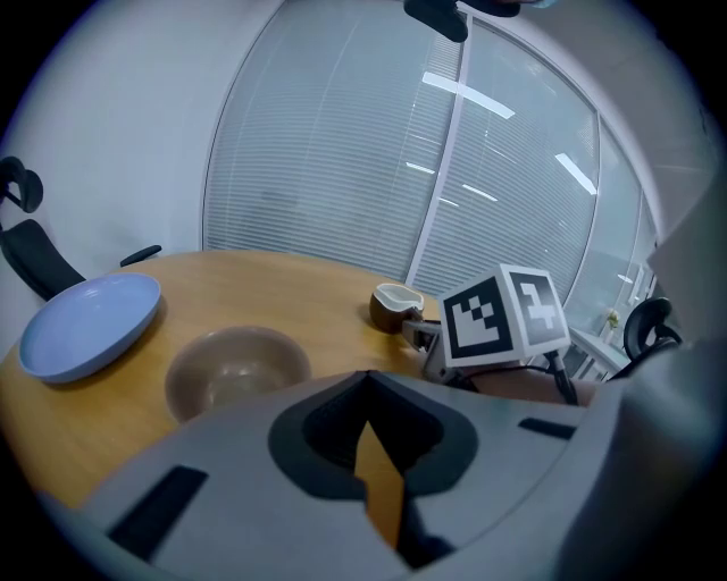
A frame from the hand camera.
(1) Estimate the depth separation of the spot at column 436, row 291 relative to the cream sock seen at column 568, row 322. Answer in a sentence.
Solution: I'd need a view that shows the cream sock, and this one doesn't.
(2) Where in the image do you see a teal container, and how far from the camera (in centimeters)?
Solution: I can't tell, because I don't see any teal container.
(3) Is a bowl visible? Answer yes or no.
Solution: Yes.
